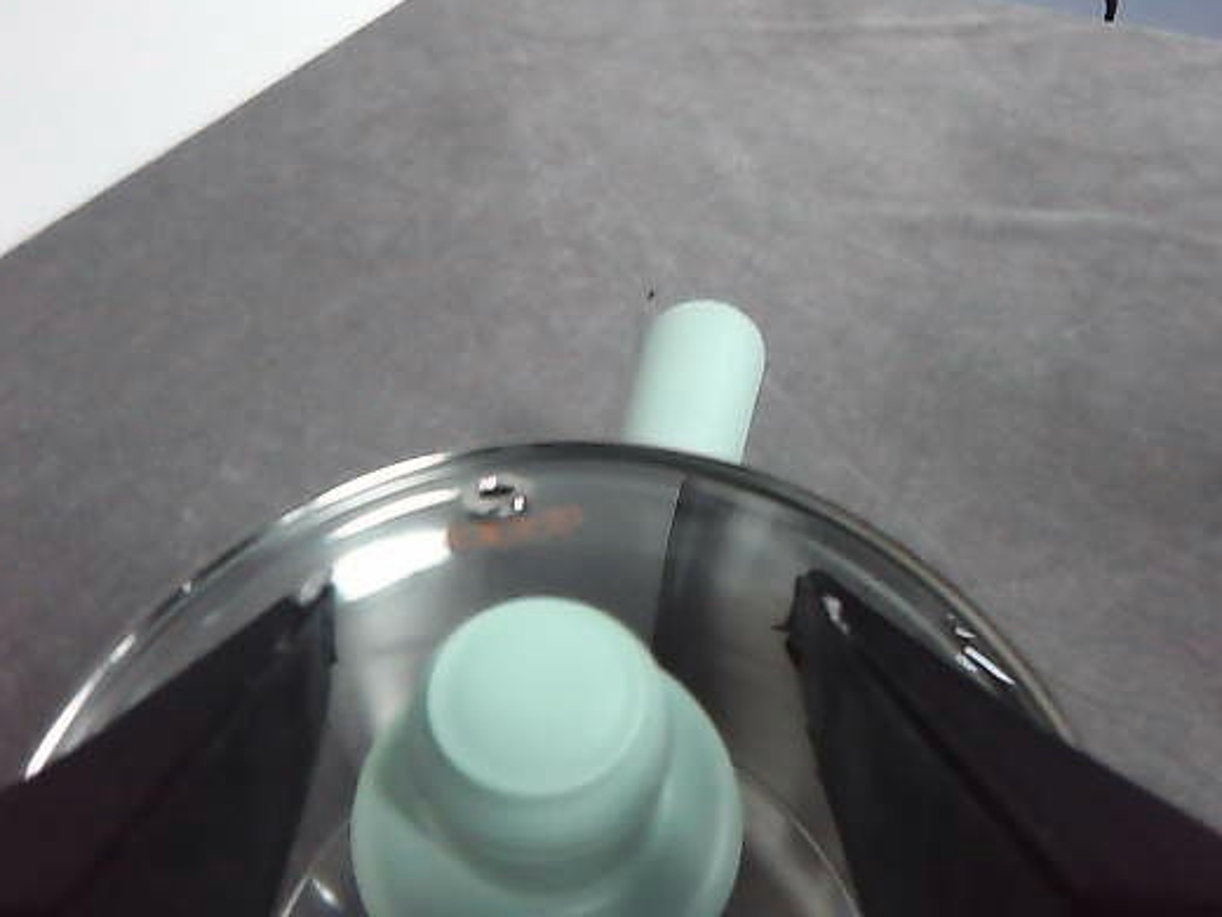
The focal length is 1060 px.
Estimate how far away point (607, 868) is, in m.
0.125
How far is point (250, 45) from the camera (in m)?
0.620
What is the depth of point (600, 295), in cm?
47.8
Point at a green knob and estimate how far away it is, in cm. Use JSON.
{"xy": [546, 730], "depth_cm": 12.3}
